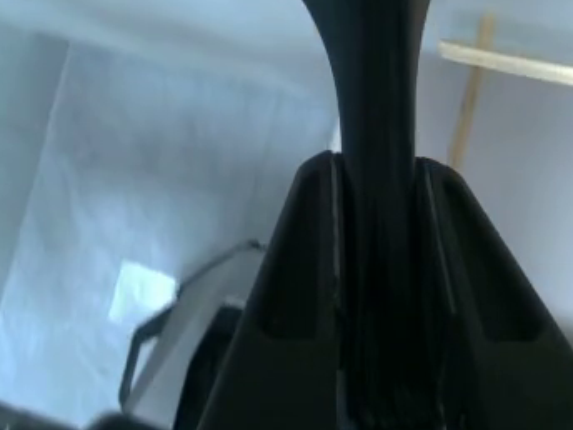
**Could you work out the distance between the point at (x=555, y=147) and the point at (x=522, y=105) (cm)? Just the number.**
6.1

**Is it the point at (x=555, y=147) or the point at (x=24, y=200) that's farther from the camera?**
point at (x=24, y=200)

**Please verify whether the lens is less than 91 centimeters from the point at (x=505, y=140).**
yes

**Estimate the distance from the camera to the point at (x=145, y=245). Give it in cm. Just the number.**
124.5

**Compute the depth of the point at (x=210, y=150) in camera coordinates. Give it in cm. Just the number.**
115.4

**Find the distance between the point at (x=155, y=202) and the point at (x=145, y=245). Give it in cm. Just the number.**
10.1

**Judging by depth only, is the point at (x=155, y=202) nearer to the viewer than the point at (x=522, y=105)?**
no

